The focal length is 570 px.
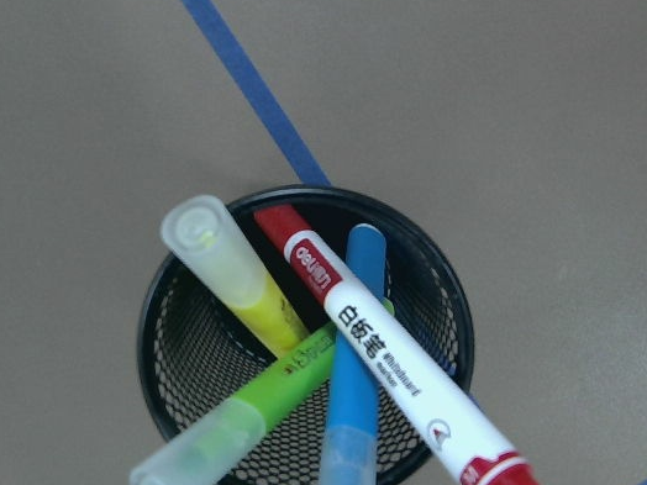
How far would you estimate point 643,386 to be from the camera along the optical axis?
261 mm

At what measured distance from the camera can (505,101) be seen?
24.0 cm

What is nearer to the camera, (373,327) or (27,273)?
(373,327)

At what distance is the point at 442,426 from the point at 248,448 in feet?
0.171

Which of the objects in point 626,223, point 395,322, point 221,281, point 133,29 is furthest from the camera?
point 626,223

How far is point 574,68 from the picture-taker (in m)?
0.240

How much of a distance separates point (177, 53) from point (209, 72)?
15 mm

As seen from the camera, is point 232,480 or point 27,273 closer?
point 232,480

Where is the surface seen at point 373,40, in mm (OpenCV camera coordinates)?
(20, -83, 233)

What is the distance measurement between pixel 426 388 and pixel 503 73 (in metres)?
0.151

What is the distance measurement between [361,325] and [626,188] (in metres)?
0.154

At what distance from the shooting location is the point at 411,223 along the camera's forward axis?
14.8cm

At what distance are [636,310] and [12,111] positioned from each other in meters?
0.279

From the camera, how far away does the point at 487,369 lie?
0.837ft

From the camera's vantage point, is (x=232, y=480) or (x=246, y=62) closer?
(x=232, y=480)

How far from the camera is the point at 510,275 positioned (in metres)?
0.250

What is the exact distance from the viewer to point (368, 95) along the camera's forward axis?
0.775 feet

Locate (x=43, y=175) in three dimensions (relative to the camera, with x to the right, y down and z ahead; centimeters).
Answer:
(-11.6, -2.8, 23.2)

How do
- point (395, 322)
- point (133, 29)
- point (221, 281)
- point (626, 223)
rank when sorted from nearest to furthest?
1. point (221, 281)
2. point (395, 322)
3. point (133, 29)
4. point (626, 223)

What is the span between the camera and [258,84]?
0.233 metres

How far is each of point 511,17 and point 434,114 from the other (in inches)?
1.96

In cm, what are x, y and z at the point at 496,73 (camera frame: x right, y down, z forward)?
(7.2, -7.0, 23.8)

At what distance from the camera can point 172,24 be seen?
8.96 inches
